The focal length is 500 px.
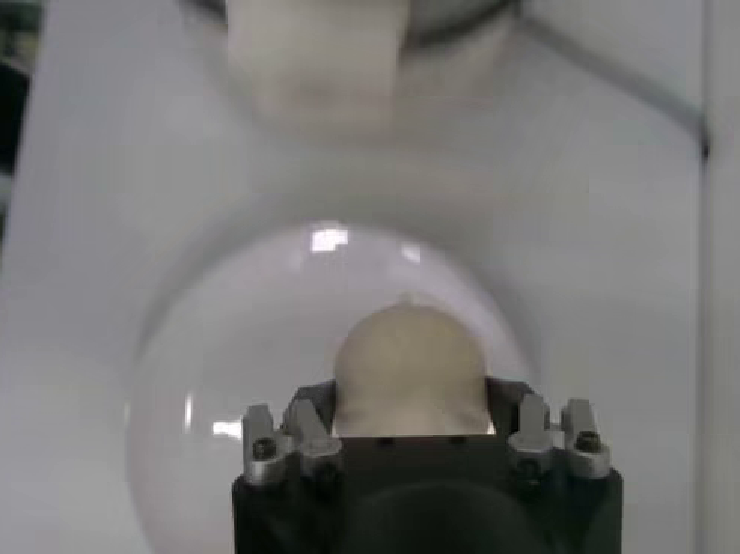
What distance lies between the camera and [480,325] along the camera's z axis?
1.316 feet

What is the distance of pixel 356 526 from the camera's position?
12.0 cm

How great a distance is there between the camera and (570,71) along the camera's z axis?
45.4cm

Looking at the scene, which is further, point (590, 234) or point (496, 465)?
point (590, 234)

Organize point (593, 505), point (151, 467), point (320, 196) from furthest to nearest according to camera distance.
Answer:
point (320, 196) → point (151, 467) → point (593, 505)

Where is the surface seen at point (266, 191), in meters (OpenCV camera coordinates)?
(-0.088, -0.072, 0.429)

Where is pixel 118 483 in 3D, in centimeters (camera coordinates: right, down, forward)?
(-19.6, 16.2, 39.5)

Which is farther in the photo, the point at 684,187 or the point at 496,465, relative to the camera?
the point at 684,187

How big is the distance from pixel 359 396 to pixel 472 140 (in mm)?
295

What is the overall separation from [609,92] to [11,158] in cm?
93.2

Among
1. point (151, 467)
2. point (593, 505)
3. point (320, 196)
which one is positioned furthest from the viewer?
point (320, 196)

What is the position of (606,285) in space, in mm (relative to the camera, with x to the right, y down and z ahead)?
(211, 7, 428)

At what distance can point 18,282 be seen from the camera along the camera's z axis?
413 mm

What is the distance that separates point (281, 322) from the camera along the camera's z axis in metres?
0.41

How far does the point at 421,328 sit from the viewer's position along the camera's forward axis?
8.96 inches

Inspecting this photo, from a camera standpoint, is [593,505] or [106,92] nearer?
[593,505]

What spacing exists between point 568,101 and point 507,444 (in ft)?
1.29

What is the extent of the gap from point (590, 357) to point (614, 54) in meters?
0.29

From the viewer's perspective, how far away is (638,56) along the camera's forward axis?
0.46m

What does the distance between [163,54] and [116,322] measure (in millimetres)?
232

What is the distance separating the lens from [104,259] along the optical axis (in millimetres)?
417

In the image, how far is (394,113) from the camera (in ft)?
1.45

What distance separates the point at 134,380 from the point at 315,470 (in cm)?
28.9
